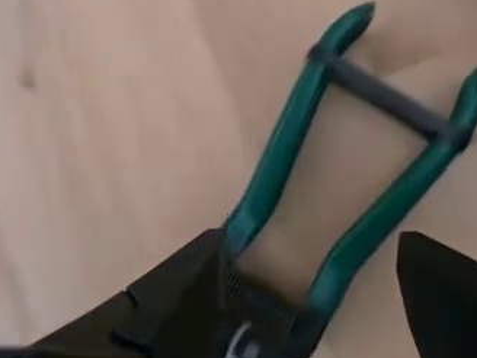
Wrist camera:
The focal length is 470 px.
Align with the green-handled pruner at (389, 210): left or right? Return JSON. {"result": "right"}
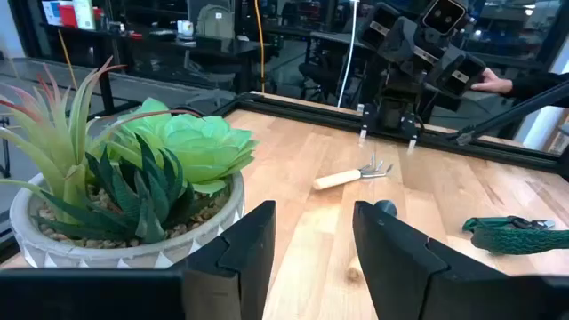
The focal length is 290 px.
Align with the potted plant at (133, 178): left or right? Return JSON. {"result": "left"}
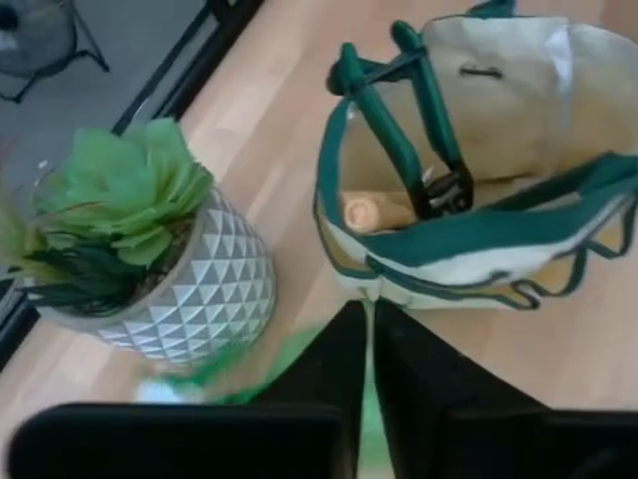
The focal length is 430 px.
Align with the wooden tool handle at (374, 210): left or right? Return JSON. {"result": "right"}
